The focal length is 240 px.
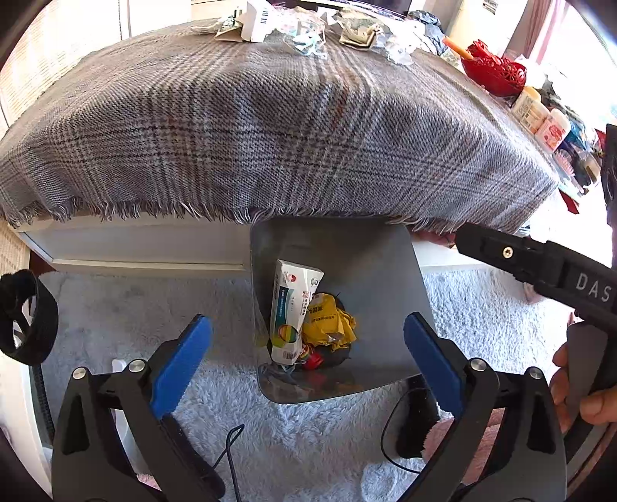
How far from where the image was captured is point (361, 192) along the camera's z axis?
0.228 m

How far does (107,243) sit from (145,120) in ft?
1.121

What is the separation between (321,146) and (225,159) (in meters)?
0.076

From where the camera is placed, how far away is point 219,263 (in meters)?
0.405

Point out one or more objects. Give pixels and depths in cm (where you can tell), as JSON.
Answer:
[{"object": "grey bin", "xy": [370, 247]}, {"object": "white medicine box", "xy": [291, 309], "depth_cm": 32.5}, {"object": "crumpled yellow wrapper", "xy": [328, 326], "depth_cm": 36.0}, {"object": "thin black cable", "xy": [229, 441]}, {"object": "plaid cloth", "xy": [269, 128], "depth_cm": 15.6}, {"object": "red basket", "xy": [495, 73]}]

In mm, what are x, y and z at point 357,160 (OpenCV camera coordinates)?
(41, -75, 190)

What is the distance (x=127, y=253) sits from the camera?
35.4cm

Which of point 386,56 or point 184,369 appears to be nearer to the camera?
point 184,369

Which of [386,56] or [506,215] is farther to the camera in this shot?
[506,215]

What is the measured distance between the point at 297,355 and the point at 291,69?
1.212 feet

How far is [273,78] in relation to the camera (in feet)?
0.414

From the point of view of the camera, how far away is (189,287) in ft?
1.373

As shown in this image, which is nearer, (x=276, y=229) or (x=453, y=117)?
(x=453, y=117)

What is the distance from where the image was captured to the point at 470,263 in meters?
0.533

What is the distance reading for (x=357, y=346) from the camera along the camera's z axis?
0.362m

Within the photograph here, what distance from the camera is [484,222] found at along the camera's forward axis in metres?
0.288

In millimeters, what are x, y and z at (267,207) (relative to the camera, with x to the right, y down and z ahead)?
(-42, -41, 232)

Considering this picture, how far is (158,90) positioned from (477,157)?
282 mm
